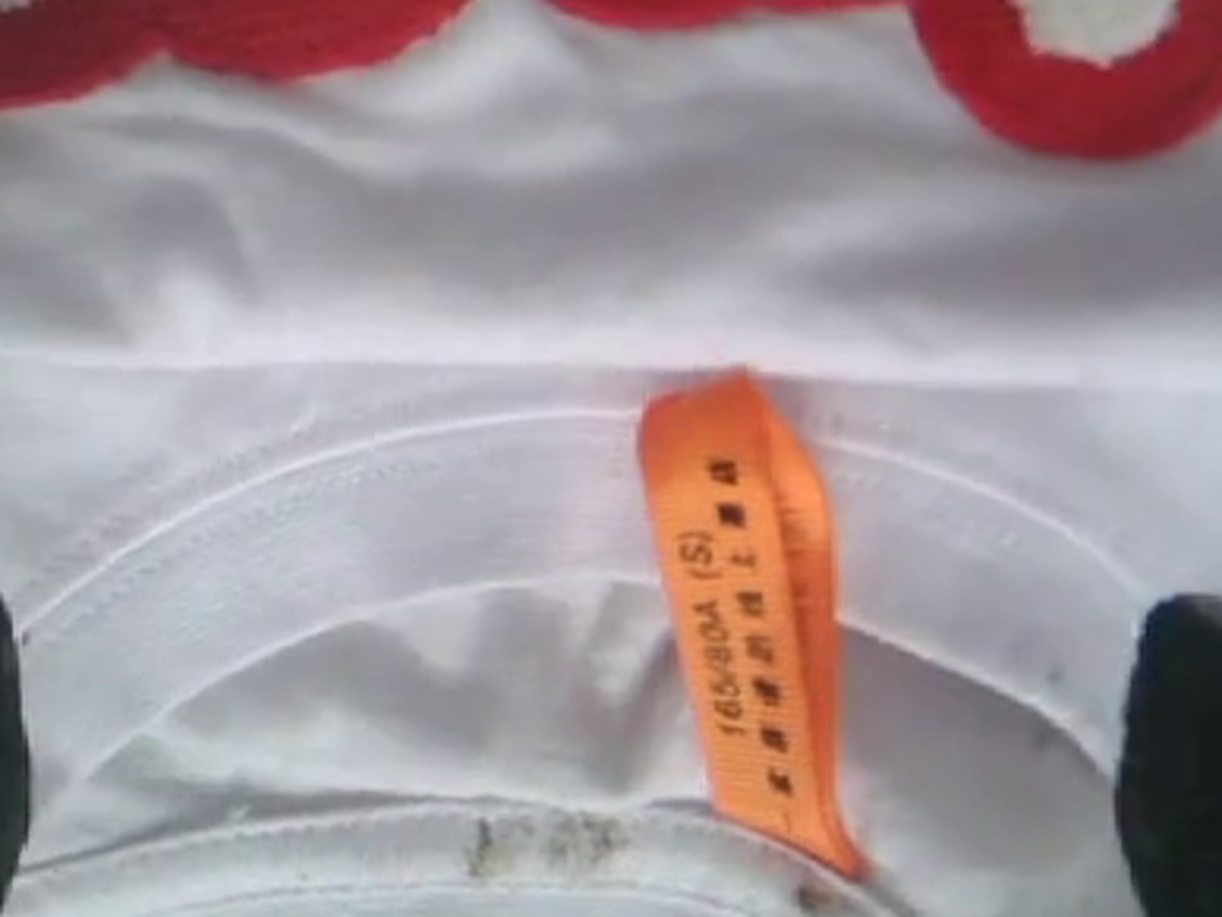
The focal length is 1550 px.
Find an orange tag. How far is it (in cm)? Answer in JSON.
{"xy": [735, 483], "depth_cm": 16.3}
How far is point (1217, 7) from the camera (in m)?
0.167
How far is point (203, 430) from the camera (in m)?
0.175
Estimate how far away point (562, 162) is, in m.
0.170
